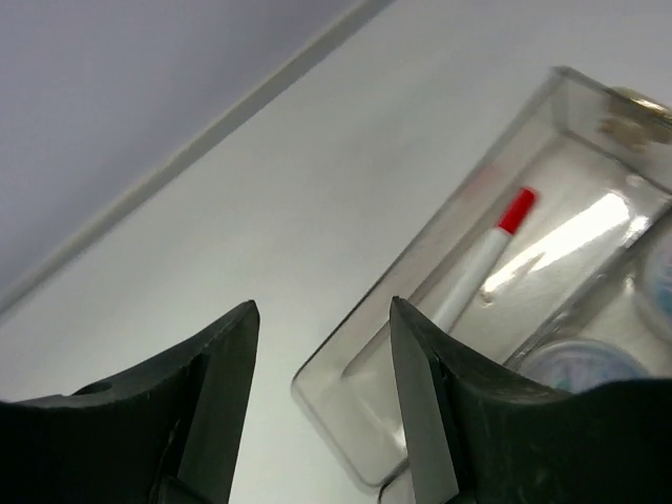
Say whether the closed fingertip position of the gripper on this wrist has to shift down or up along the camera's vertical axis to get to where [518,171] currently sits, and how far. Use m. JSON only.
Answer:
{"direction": "up", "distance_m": 0.072}

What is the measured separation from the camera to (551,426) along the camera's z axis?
4.2cm

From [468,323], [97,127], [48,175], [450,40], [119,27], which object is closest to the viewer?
[468,323]

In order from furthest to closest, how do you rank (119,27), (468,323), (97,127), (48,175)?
(48,175) → (97,127) → (119,27) → (468,323)

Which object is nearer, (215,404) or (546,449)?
(546,449)

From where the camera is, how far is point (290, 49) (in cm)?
39.1

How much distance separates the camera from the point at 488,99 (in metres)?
0.278

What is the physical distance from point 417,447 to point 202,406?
50mm

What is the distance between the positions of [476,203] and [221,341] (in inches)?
8.39

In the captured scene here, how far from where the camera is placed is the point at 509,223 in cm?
25.8

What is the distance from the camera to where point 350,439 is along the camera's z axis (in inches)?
11.28

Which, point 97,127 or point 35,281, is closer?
point 97,127

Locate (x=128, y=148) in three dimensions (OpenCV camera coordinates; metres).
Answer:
(-0.225, -0.115, 0.443)

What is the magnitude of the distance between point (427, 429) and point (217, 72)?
39.3 cm

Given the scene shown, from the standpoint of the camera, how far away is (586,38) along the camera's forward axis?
254 mm

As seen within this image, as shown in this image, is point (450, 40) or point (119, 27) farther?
point (119, 27)

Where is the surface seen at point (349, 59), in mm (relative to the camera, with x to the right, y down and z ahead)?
(9, -162, 342)

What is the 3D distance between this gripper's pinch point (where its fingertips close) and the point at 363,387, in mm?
159

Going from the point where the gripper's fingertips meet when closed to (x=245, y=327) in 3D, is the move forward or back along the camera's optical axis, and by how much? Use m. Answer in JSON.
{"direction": "back", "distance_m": 0.024}

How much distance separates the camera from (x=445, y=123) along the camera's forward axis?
29.1cm

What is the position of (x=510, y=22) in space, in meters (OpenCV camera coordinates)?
(0.118, -0.158, 0.279)

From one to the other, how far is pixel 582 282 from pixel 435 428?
0.197 m

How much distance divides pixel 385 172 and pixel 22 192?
0.412 metres

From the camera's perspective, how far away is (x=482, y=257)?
262 millimetres

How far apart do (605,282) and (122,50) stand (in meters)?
0.393

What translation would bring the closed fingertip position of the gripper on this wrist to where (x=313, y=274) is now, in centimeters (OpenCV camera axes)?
(-1.4, -0.4, 17.5)

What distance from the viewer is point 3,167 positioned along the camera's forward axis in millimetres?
414
